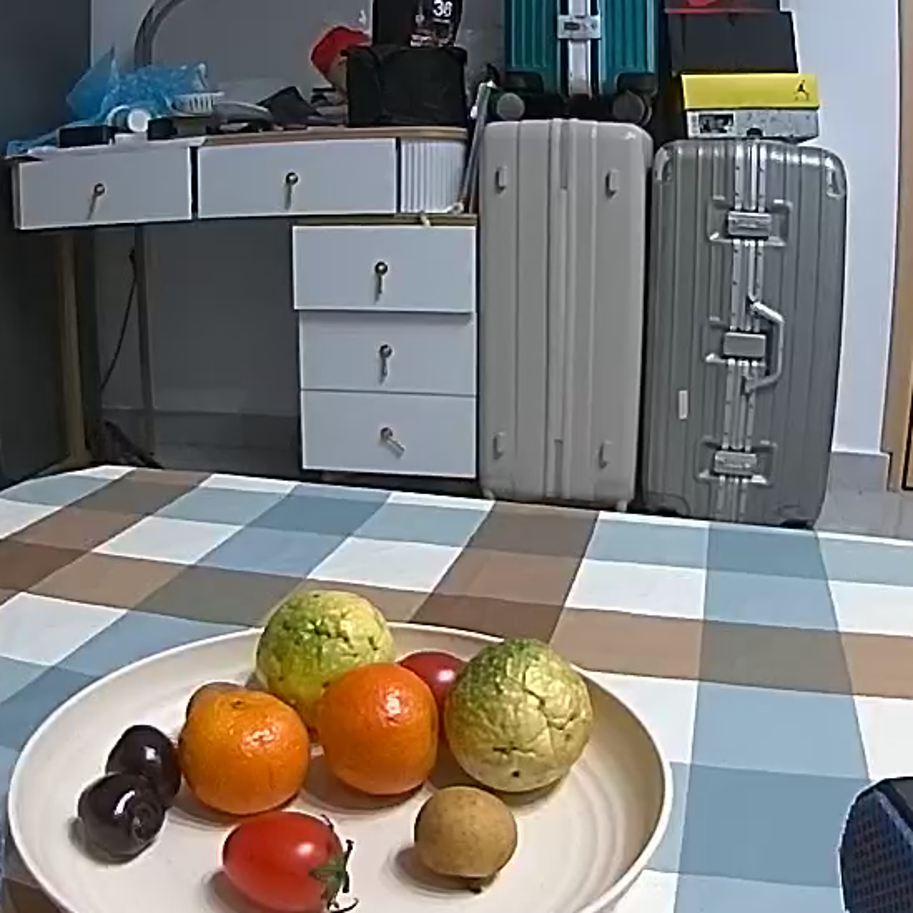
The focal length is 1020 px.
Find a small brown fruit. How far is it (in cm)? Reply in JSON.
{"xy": [466, 834], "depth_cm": 27.7}
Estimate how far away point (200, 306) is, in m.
2.643
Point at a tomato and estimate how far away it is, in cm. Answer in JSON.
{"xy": [283, 858], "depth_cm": 25.9}
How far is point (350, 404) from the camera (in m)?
2.364
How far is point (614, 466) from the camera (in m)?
2.280
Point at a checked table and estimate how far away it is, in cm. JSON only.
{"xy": [707, 685], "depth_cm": 40.6}
